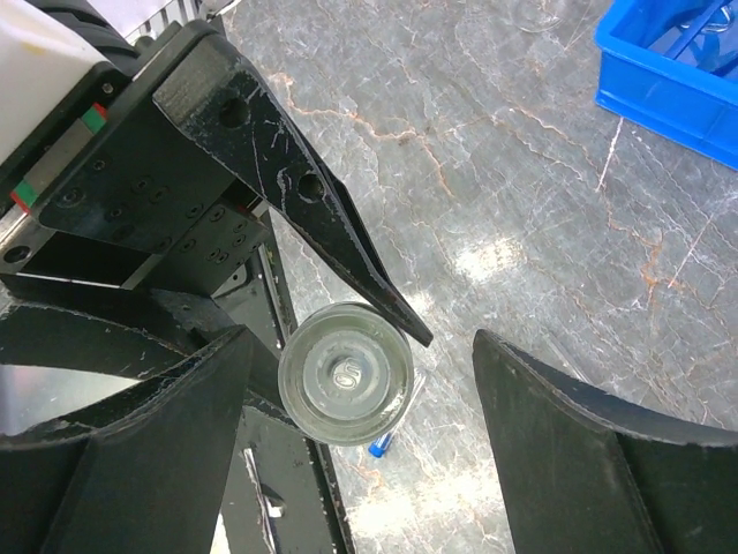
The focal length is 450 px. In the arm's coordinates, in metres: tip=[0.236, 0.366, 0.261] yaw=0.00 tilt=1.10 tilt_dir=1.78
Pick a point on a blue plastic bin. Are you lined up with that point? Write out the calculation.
Blue plastic bin: pixel (675, 98)
Spot straight below the gripper: (360, 341)
Gap right in the image ≈ 0.147 m
Gap up in the image ≈ 0.165 m
Image right, in the arm's axes = (cos(yaw), sin(yaw)) = (cos(0.00), sin(0.00)) = (1.000, 0.000)
Image up, in the arm's axes = (-sin(yaw), cos(yaw)) = (0.000, 1.000)
Move = gap right × image right + gap up × image up = 0.147 × (1.000, 0.000) + 0.165 × (0.000, 1.000) = (0.147, 0.165) m
Target = tip + move = (0.236, 0.366) + (0.147, 0.165) = (0.383, 0.531) m
Distance to move = √(0.147² + 0.165²) = 0.221 m
Lined up (within 0.02 m)? 0.221 ≥ 0.02, so no
